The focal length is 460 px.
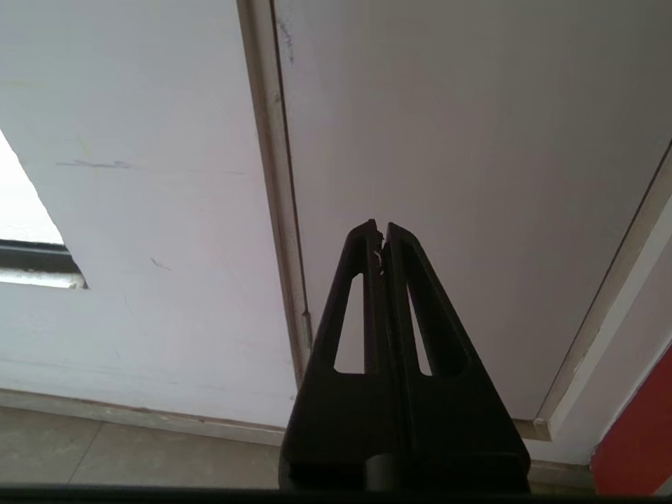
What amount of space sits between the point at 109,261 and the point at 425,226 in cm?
56.3

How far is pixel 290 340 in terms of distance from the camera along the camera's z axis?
89.8 cm

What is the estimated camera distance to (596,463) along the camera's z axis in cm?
94.9

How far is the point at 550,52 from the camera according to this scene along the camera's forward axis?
1.702ft

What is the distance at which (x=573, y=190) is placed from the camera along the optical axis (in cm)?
62.5

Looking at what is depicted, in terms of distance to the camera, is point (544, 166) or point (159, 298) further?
point (159, 298)

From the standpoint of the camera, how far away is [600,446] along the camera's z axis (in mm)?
930

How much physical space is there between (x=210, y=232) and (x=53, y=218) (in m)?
0.28

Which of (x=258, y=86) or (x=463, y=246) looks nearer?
(x=258, y=86)

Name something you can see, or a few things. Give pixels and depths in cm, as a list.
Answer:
- white door [486,176]: 63.2 cm

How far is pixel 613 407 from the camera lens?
856 millimetres

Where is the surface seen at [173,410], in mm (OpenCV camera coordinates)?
(-415, 407, 1166)

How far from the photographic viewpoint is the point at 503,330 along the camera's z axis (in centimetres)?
82.6

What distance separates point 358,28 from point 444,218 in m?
0.30

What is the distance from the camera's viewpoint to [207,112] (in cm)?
60.5

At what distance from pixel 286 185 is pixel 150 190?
8.22 inches

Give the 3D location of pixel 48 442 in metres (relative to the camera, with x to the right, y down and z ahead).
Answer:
(-0.762, 0.507, 1.206)

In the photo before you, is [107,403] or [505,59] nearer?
[505,59]
